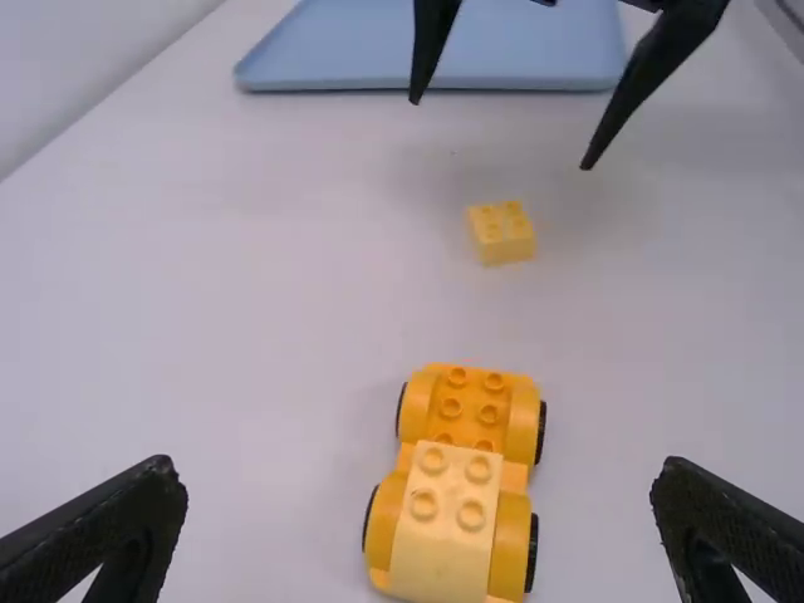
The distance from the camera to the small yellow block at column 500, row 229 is 28.4 cm.
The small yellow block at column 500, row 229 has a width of 3.5 cm.
